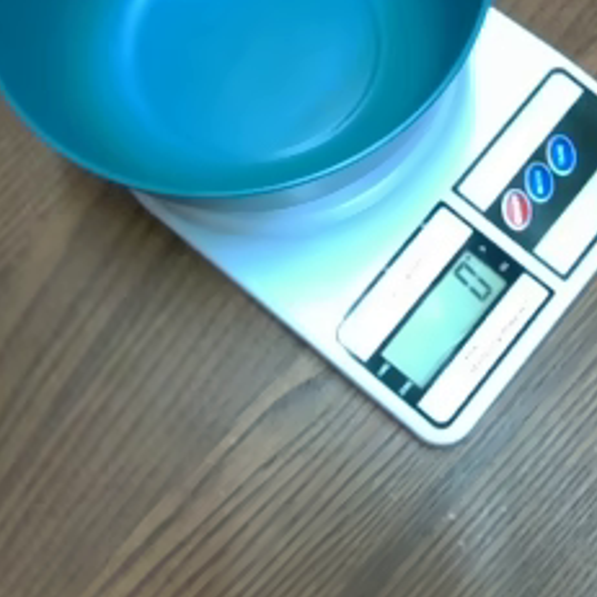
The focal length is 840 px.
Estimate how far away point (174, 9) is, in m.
0.328
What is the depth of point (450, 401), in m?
0.308
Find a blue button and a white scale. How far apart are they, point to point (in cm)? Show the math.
Blue button: pixel (559, 148), depth: about 32.6 cm
White scale: pixel (422, 270), depth: about 31.6 cm
Difference across the image: about 7.2 cm
Depth difference = 32.6 - 31.6 = 1.0 cm
Straight-line distance = sqrt(difference across the image^2 + depth difference^2) = sqrt(7.2^2 + 1.0^2) = 7.3 cm
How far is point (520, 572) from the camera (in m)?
0.306
